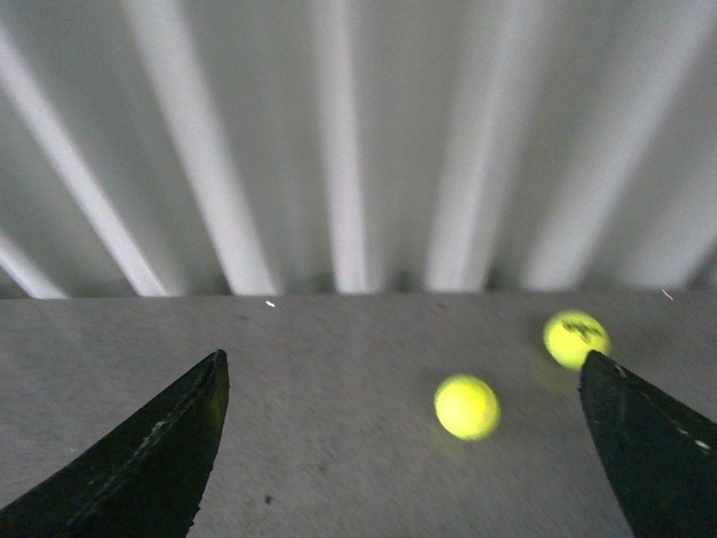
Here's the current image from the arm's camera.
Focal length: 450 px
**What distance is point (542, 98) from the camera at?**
42.8 centimeters

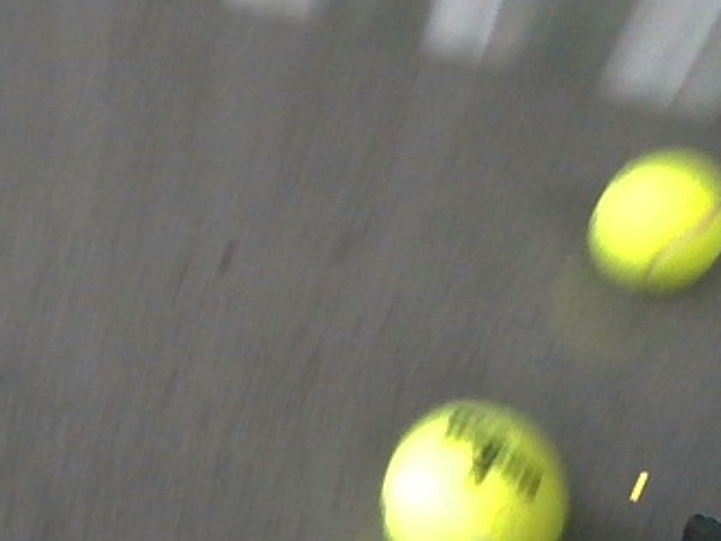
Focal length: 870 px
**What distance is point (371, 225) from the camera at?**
51.6 centimeters

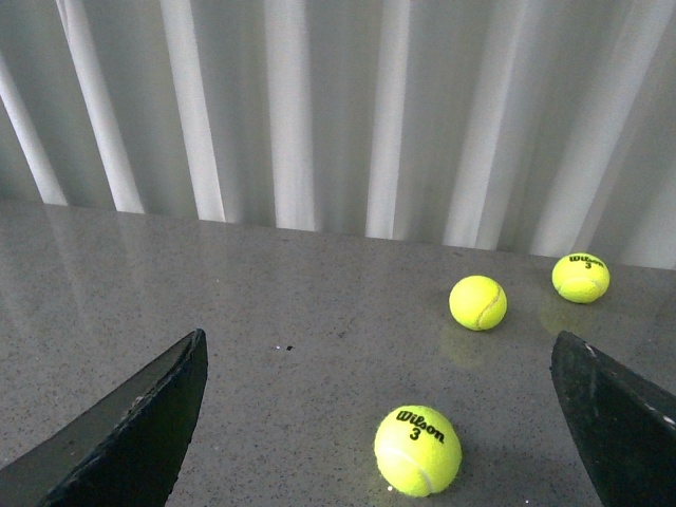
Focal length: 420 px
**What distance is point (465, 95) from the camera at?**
58.3 centimeters

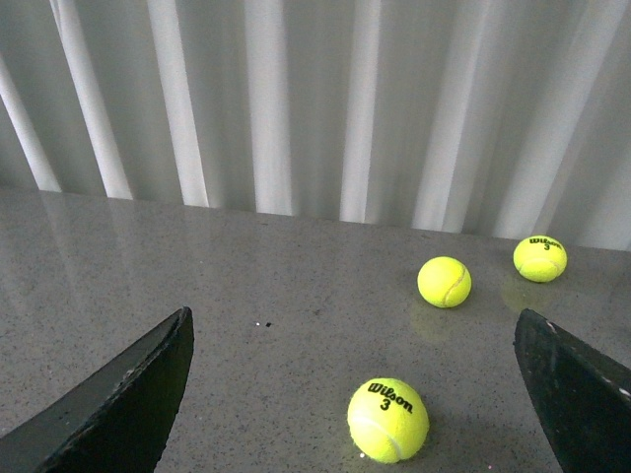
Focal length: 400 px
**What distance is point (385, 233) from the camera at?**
68.9 centimeters

